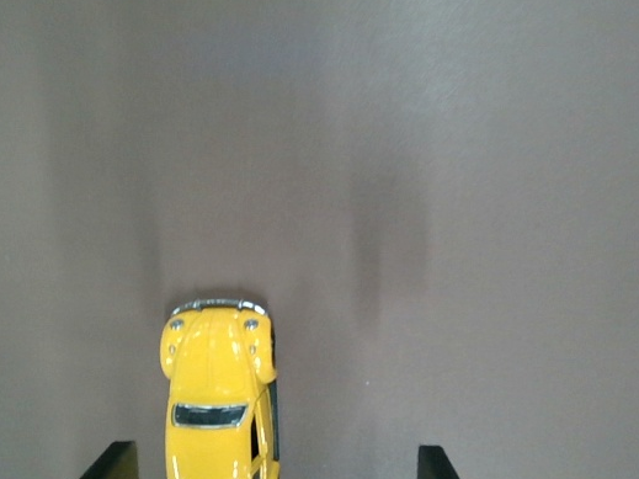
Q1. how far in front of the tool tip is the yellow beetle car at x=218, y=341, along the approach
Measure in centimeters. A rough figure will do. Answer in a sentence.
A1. Along the gripper's pointing direction, the yellow beetle car at x=218, y=341 lies ahead of the fingertips by 2 centimeters.

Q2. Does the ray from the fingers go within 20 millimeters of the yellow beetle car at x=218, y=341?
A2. Nope.

